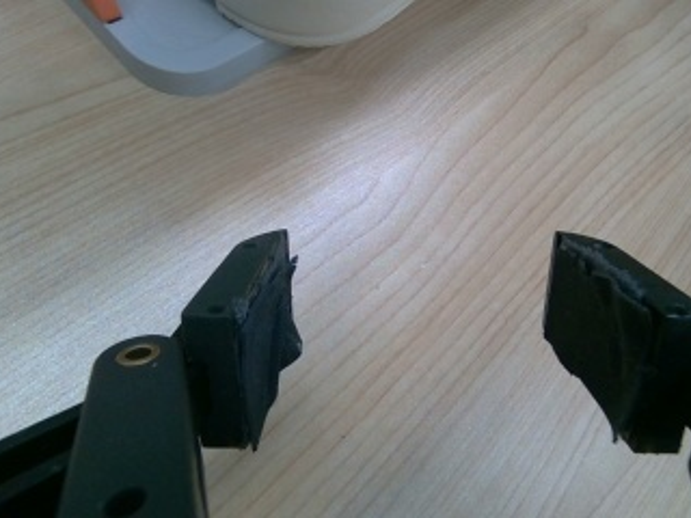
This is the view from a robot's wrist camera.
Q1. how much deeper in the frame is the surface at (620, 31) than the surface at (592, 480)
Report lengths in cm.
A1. around 8.4 cm

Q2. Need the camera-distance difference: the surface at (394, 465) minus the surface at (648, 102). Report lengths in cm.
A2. around -8.4 cm

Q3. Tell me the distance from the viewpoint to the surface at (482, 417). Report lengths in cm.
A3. around 15.6 cm

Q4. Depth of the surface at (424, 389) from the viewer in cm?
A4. around 15.4 cm

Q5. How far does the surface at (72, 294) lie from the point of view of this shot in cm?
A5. around 14.0 cm

